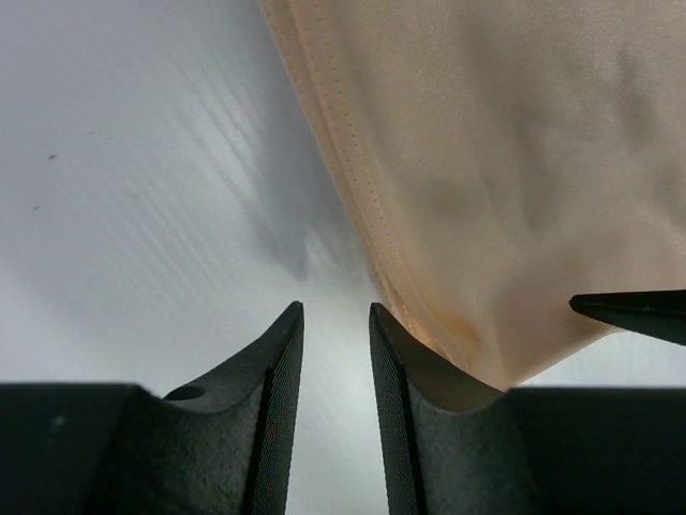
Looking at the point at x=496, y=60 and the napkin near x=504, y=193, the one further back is the napkin near x=504, y=193.
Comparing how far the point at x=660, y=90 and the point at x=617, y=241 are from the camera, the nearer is the point at x=660, y=90.
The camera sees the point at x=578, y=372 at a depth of one hundred ninety-nine millimetres.
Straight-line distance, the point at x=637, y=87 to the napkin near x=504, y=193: forty-nine millimetres.
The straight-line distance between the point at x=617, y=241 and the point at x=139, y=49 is one hundred sixty-nine millimetres.
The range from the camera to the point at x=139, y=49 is one hundred fifteen millimetres.
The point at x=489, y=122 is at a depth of one hundred thirty millimetres.
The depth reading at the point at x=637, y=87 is one hundred twenty-seven millimetres.
